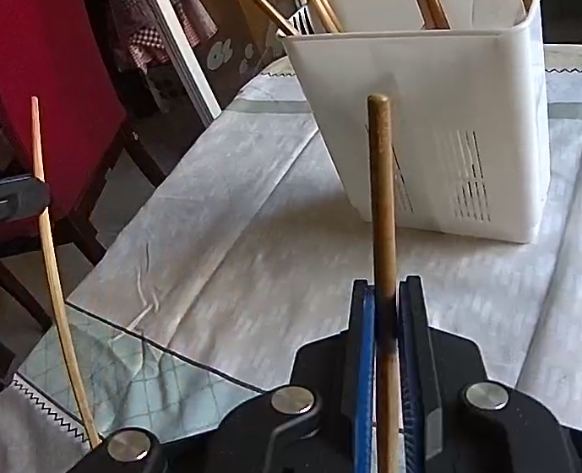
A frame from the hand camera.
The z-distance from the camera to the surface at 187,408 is 32.6 centimetres.
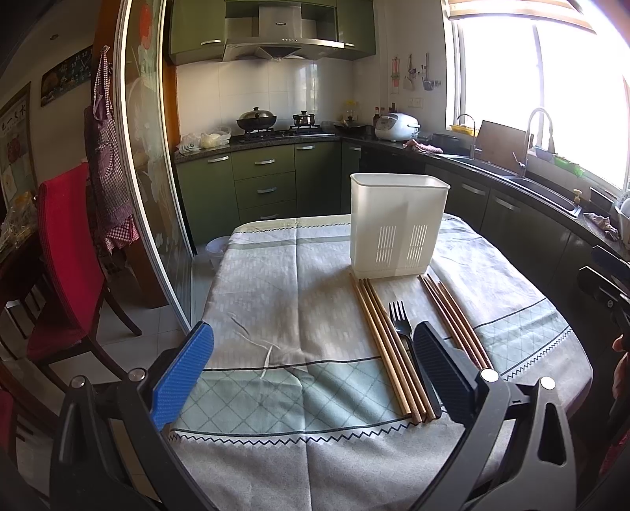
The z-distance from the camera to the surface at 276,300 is 35.1 centimetres.
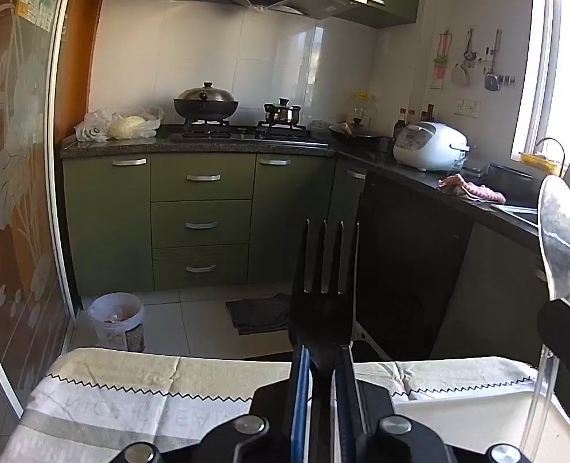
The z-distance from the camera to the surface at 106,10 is 149.7 centimetres.
